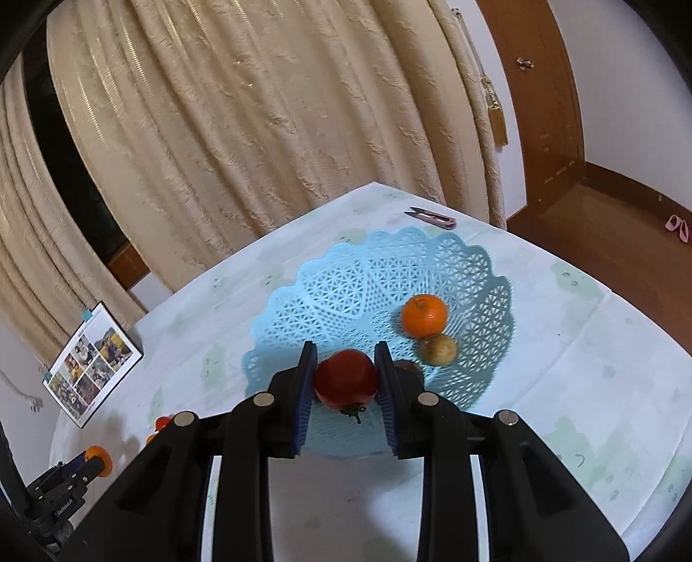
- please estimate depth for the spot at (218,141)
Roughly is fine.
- about 51 centimeters
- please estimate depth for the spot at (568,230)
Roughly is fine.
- about 113 centimeters
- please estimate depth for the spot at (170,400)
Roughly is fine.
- about 28 centimeters
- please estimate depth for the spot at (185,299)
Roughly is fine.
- about 47 centimeters
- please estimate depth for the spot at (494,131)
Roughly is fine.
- about 87 centimeters
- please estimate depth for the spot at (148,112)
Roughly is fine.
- about 40 centimeters
